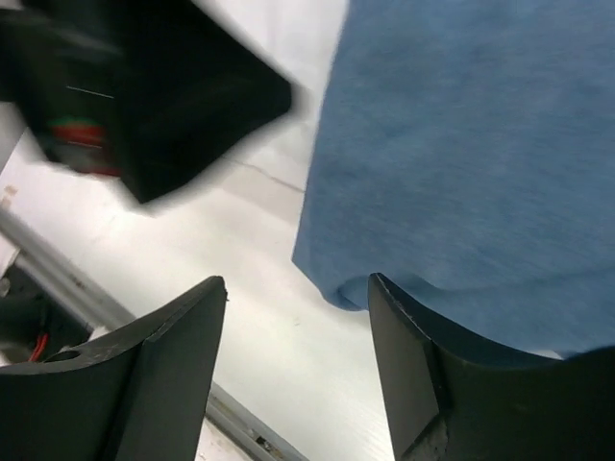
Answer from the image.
By my estimate, the spot at pixel x=284, y=289 is 36.2 centimetres from the camera.
By my estimate, the spot at pixel x=92, y=197 is 49.0 centimetres from the camera.
By my estimate, the spot at pixel x=118, y=89 is 9.6 centimetres from the camera.
By my estimate, the spot at pixel x=232, y=361 is 36.5 centimetres from the camera.
